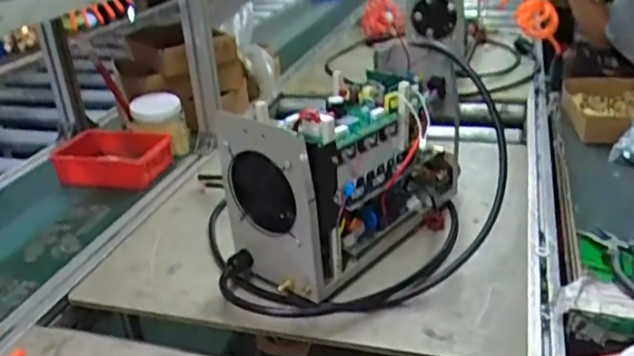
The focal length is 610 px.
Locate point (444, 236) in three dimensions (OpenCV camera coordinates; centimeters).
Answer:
(19.2, 8.8, 91.4)

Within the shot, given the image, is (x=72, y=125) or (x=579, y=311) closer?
(x=579, y=311)

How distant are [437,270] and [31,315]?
540 millimetres

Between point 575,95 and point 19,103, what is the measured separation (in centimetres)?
151.8

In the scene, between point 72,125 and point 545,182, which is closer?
point 545,182

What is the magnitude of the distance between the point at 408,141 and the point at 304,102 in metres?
0.710

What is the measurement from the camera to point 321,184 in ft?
2.365

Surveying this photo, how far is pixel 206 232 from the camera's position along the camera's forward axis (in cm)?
91.9

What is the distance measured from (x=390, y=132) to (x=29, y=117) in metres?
1.385

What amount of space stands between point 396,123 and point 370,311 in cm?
25.5

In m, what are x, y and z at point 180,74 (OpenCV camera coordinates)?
(-0.284, -0.214, 1.260)

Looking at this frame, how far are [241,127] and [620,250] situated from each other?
49.3 centimetres

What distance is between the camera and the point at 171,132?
122.6 cm

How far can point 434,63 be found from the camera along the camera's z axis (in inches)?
36.22

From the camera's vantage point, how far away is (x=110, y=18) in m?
2.350

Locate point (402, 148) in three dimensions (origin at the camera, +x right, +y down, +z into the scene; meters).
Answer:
(0.120, -0.041, 0.846)

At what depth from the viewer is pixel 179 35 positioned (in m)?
1.207

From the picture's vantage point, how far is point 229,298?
747mm

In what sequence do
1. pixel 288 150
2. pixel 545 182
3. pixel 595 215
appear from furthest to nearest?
pixel 545 182, pixel 595 215, pixel 288 150

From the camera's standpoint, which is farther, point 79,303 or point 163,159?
point 163,159

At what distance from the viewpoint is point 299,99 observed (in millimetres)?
1527

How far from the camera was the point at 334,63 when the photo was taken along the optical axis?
224.0 centimetres

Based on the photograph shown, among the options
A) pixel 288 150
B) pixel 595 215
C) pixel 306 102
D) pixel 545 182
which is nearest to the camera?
pixel 288 150
